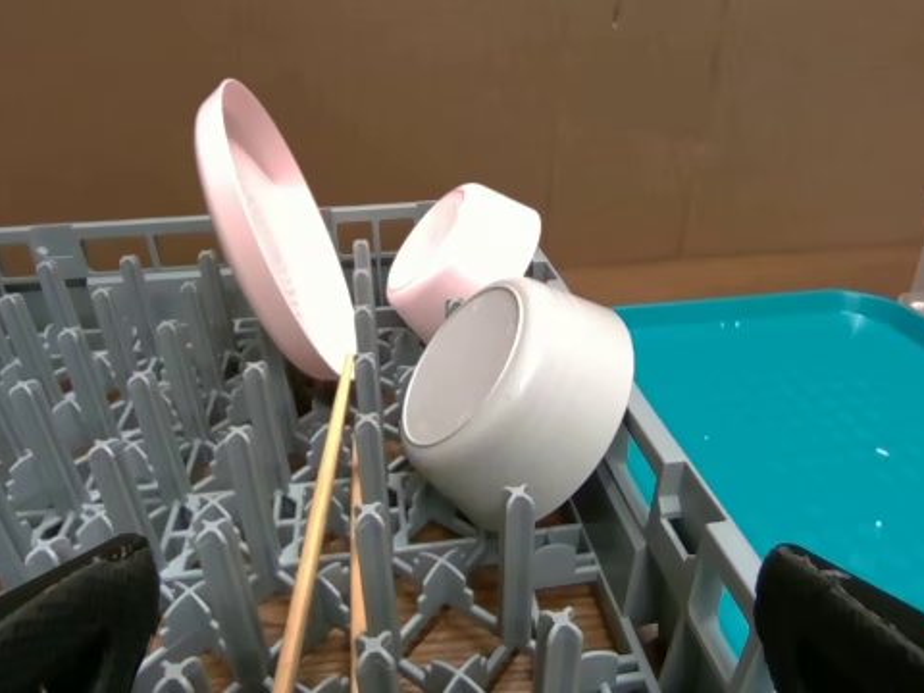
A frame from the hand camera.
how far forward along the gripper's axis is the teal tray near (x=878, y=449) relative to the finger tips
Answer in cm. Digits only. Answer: 24.0
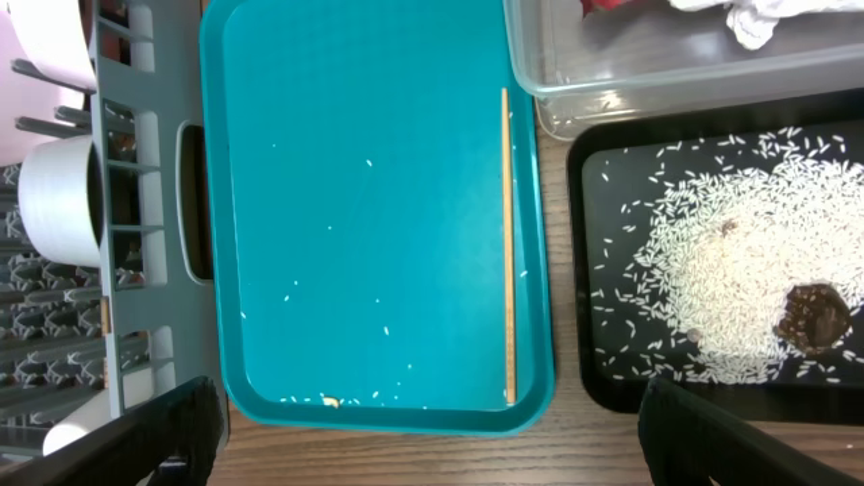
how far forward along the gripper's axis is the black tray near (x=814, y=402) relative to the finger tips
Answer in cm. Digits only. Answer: 13.3
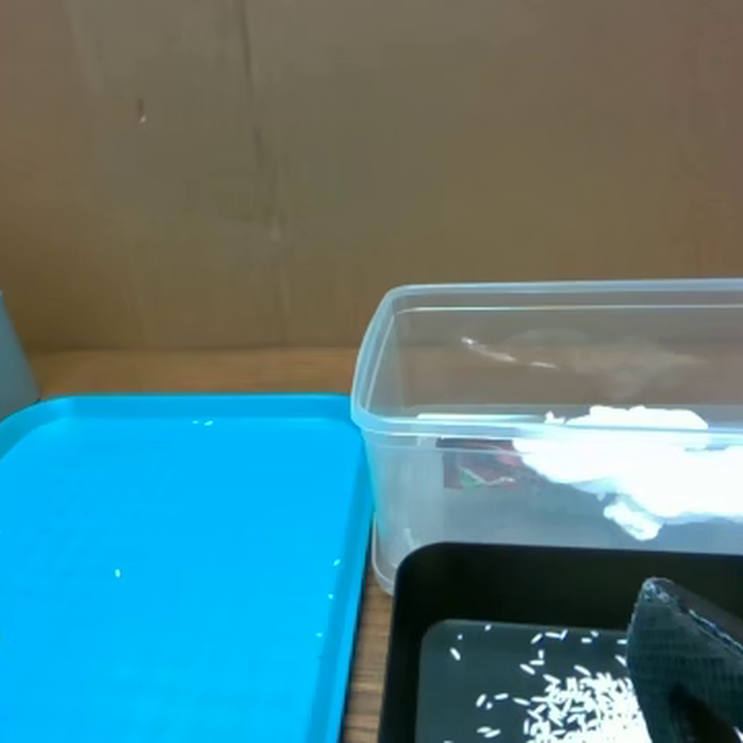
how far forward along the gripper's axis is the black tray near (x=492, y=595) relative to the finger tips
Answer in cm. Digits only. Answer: 17.4
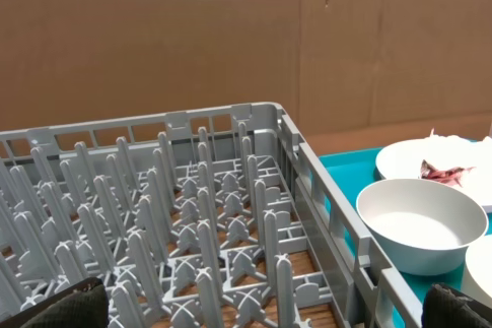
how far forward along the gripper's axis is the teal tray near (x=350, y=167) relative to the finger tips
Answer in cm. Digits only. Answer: 39.3
